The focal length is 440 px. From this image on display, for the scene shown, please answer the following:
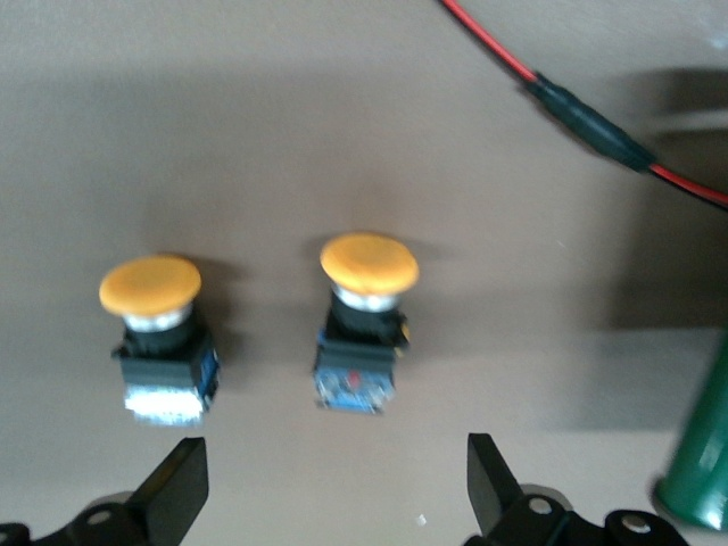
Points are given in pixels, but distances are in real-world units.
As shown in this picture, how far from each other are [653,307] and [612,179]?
71mm

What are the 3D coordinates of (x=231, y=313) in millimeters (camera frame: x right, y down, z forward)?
(-66, 17, 215)

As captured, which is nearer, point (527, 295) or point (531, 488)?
point (527, 295)

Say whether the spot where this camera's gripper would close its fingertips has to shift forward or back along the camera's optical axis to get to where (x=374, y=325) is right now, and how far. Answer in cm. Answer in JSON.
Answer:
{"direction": "forward", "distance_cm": 2.1}

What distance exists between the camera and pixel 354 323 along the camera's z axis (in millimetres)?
185

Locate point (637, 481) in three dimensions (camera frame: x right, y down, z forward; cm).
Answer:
(16.7, 12.6, 27.0)

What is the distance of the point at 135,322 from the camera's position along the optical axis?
0.181 meters

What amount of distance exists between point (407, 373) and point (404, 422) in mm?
36

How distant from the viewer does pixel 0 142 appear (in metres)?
0.174

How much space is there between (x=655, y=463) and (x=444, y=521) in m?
0.136

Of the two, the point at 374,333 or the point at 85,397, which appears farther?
the point at 85,397

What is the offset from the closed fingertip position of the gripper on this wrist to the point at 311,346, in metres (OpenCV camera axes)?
(-0.018, -0.028, 0.060)

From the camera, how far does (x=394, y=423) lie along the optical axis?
0.249 meters

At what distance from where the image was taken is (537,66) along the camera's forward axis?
15.9 cm

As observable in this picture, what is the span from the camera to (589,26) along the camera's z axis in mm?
153

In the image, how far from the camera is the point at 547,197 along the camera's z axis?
0.600 ft

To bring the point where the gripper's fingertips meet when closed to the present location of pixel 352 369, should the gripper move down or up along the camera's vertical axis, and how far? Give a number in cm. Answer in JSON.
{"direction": "up", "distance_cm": 2.2}

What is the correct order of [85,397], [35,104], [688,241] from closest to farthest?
1. [35,104]
2. [688,241]
3. [85,397]

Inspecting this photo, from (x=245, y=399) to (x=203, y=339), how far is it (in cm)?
5.1

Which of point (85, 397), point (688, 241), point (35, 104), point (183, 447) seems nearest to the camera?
point (183, 447)

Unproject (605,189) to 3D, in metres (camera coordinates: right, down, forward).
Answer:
(0.098, -0.037, 0.181)

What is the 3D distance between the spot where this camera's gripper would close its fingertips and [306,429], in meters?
0.094

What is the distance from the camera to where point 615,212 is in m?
0.185

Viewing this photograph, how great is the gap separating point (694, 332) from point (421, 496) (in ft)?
0.596

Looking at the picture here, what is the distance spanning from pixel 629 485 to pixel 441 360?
6.27 inches

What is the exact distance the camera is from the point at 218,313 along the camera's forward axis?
0.215m

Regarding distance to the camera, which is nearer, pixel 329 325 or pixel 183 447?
pixel 183 447
